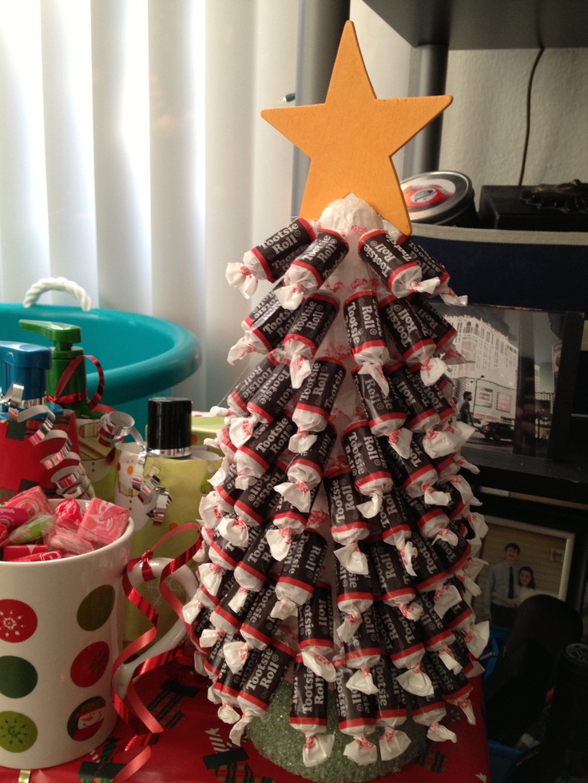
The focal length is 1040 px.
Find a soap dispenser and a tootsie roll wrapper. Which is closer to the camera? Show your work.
Soap dispenser: at (65, 366), depth ≈ 52.2 cm
Tootsie roll wrapper: at (270, 257), depth ≈ 43.5 cm
Depths: 43.5 < 52.2
Closer to the camera: tootsie roll wrapper
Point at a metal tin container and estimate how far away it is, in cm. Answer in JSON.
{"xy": [441, 199], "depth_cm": 66.9}
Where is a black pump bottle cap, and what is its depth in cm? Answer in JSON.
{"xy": [169, 426], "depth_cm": 50.7}
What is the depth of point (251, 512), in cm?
43.6
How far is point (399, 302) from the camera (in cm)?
43.4
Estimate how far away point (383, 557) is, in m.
0.432
